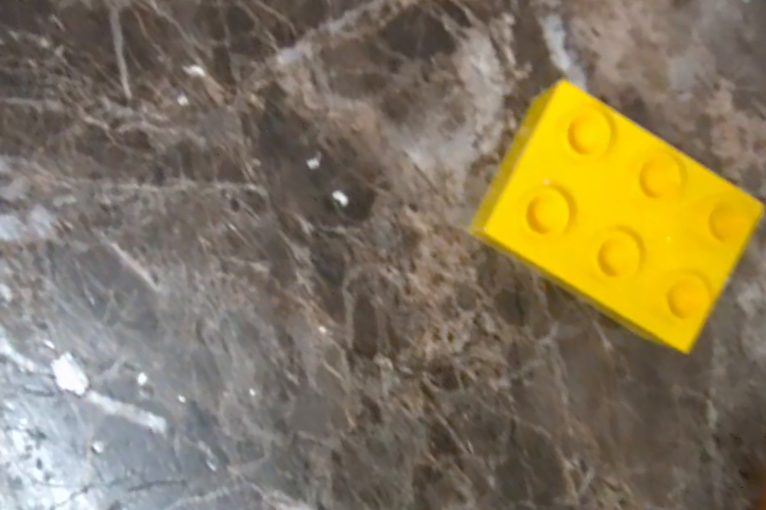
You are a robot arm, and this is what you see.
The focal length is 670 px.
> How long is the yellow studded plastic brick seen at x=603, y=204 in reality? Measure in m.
Roughly 0.049 metres.
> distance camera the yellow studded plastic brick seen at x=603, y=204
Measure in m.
Roughly 0.132 metres.
